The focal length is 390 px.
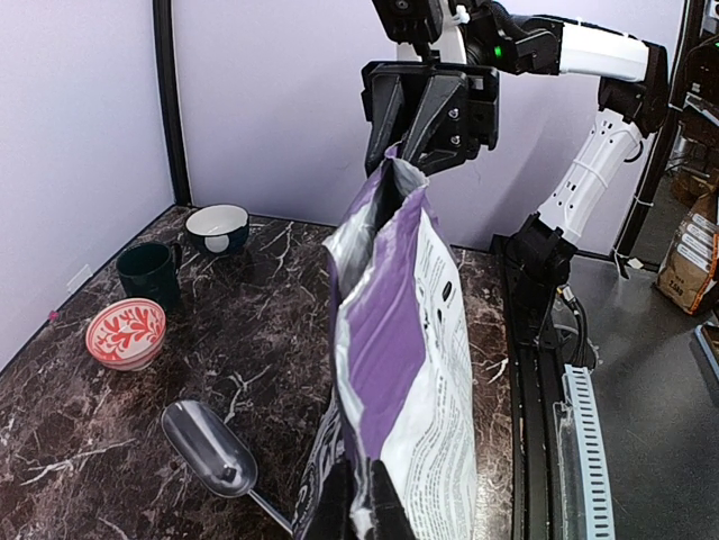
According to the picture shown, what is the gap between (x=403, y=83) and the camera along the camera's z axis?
0.23 metres

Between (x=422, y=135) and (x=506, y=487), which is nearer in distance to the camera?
(x=422, y=135)

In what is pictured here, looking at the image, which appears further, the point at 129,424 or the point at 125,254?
the point at 125,254

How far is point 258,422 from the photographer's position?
1.343 ft

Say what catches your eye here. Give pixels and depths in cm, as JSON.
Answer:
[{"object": "scoop", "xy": [209, 448], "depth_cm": 33.8}, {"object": "purple-and-white bag", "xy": [398, 360], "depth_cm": 12.1}, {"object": "marble table", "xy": [112, 438], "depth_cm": 36.5}]

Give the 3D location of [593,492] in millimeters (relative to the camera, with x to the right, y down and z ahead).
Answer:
(276, 249, 327)

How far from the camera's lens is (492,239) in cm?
76.5

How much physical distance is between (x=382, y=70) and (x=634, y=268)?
76.0 centimetres

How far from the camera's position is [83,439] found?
35.5 cm

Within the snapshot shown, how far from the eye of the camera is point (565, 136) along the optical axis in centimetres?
61.5

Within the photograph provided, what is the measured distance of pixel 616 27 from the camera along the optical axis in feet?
1.52

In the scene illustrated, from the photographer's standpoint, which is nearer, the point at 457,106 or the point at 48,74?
the point at 457,106

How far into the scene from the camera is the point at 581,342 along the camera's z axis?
1.684 ft

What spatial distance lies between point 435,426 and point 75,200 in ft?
2.30

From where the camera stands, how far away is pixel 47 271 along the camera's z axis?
20.43 inches

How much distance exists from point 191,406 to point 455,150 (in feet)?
1.11

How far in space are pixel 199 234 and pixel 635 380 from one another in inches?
28.57

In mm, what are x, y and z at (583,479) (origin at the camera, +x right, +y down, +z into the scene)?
(268, 238, 342)
